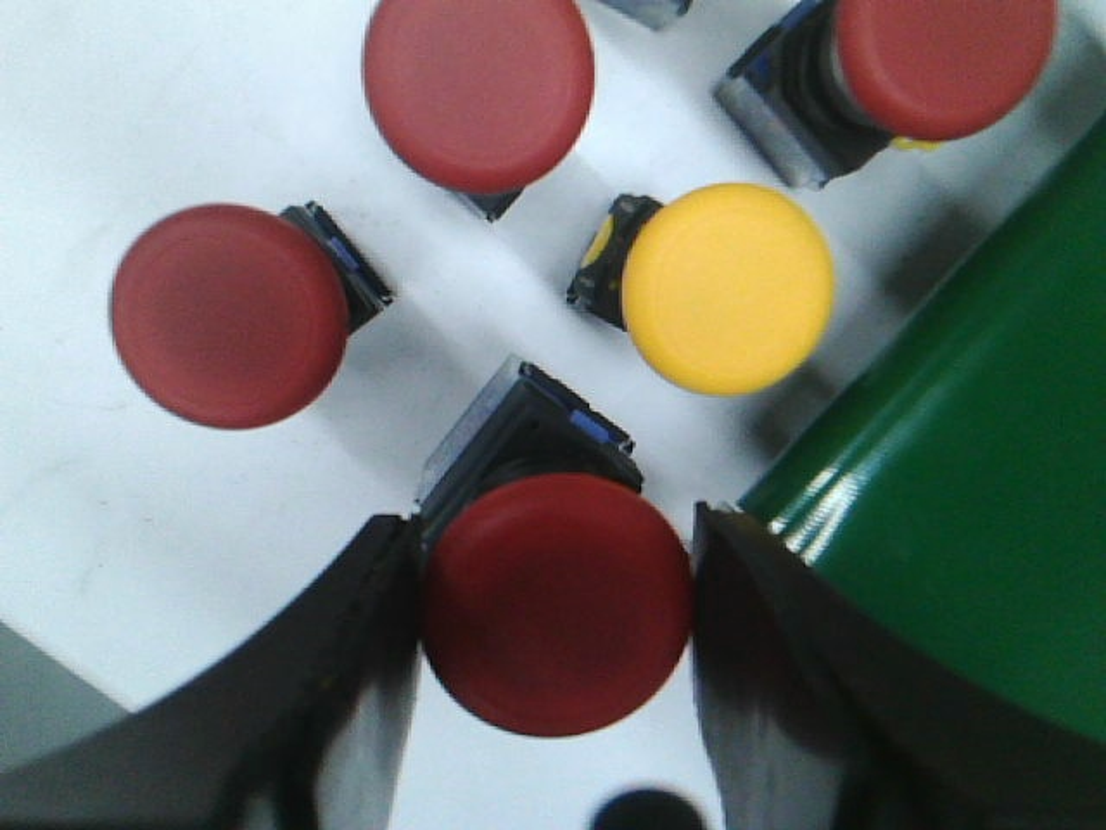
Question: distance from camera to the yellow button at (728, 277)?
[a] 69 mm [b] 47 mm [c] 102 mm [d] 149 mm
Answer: d

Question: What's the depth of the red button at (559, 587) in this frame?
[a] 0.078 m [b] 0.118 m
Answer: b

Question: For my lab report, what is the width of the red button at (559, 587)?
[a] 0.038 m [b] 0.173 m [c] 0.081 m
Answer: a

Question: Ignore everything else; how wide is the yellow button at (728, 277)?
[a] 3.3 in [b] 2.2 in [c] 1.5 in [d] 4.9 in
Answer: c

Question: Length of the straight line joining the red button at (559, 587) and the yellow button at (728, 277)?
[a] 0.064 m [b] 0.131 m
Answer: a

